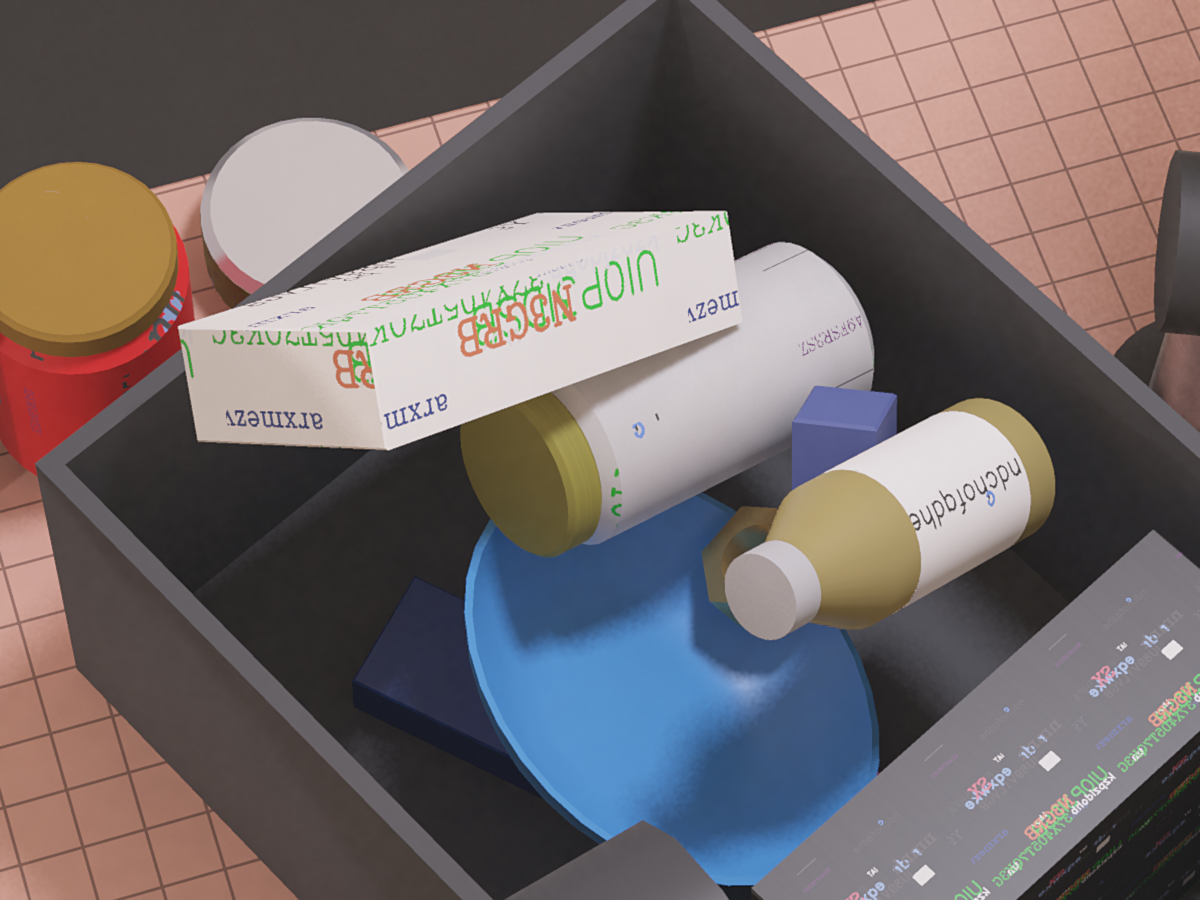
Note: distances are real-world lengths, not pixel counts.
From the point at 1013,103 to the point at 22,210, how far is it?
16.46 inches

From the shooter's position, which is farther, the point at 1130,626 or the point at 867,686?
the point at 867,686

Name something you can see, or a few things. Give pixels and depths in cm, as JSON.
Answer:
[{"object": "jar", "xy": [671, 412], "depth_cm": 143.4}, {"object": "box", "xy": [459, 329], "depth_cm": 134.9}]

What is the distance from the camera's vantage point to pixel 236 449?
4.936 ft

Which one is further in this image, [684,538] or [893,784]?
[684,538]

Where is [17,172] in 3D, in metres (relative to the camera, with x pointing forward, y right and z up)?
(2.391, -0.334, 0.159)

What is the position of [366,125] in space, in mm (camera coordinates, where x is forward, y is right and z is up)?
(2412, -135, 188)

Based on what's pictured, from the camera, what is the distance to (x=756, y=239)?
1.587 m

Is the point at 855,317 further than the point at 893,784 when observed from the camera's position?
Yes

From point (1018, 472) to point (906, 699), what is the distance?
0.538 feet

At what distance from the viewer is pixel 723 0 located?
8.066 ft

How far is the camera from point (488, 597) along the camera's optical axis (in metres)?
1.465

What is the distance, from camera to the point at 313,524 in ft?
5.199

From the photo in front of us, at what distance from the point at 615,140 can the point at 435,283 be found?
0.196m

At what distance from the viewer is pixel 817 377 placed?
4.822ft

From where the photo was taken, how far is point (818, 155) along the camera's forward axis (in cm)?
149.8

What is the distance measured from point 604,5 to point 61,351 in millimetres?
1007

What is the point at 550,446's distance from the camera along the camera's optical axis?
4.636ft
